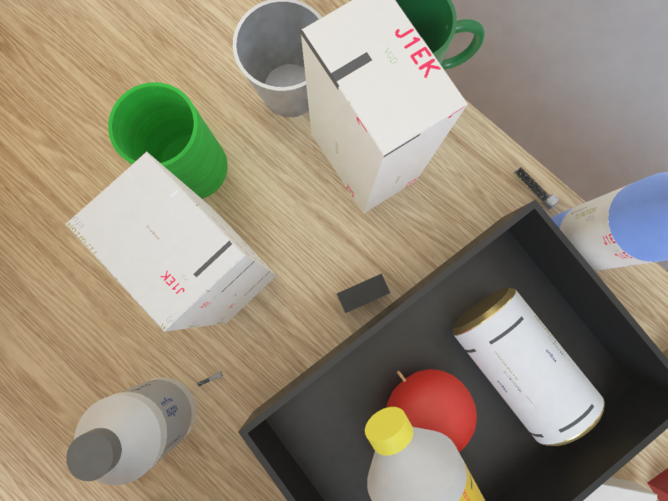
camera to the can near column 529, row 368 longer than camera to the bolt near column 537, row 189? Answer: No.
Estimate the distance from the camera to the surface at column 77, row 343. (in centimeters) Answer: 44.7 centimeters.
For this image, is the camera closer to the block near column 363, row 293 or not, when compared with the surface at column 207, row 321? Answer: No.
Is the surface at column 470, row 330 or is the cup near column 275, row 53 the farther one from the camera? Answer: The cup near column 275, row 53.
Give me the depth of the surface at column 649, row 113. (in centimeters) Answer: 78.9 centimeters.
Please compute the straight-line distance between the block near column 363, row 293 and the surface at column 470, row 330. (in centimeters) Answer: 9.8 centimeters.
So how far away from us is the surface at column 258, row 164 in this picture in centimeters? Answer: 47.0 centimeters.
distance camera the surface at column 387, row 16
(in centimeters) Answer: 29.8 centimeters.
